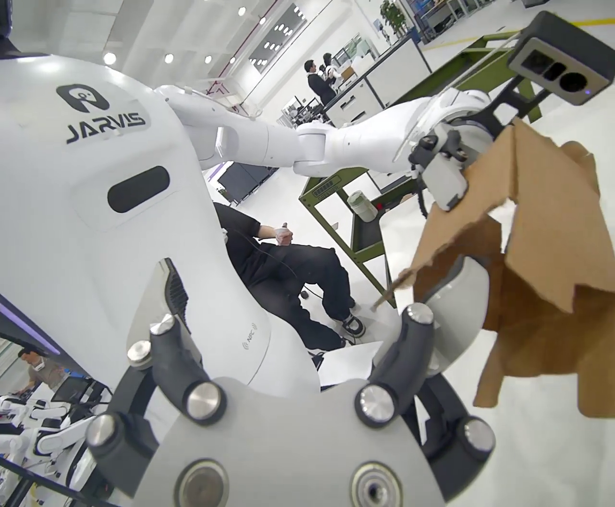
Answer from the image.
* **the surface at x=185, y=444 camera depth (centimeters):** 5
* **greater camera distance (the surface at x=202, y=69, the surface at x=361, y=104):** surface at x=202, y=69
* **the surface at x=134, y=87 distance from viewpoint (centimeters):** 22
